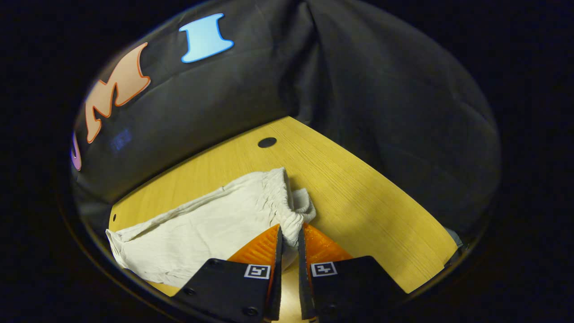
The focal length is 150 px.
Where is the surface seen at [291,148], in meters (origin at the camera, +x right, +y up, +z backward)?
(0.011, 0.036, -0.356)

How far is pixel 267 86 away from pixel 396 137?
0.496 m

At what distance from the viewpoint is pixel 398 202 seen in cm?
17.8

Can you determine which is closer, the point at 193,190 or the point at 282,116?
the point at 193,190

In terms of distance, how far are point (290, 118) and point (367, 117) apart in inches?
12.05

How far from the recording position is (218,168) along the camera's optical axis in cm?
34.5

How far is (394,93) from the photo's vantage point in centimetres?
33.8

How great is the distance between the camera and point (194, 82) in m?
0.300

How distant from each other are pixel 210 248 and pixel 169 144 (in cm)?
40.7

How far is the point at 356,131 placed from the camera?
55.1 cm

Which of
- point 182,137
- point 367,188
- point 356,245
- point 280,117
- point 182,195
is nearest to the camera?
point 356,245

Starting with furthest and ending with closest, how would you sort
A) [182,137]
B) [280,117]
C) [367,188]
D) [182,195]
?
[280,117] → [182,137] → [182,195] → [367,188]

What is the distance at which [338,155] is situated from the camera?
0.303 metres

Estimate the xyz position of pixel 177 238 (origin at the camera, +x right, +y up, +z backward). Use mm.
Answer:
(-194, -151, -161)

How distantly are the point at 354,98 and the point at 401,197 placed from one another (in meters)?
0.490

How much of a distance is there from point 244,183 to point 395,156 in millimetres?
505

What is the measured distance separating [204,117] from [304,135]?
32.0 cm

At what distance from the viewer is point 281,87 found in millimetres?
467

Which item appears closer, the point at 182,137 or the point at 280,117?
the point at 182,137

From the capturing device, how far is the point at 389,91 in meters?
0.352

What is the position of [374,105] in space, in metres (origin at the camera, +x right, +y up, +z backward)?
(0.330, 0.243, -0.434)

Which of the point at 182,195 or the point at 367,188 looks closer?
the point at 367,188

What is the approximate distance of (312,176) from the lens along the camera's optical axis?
270mm
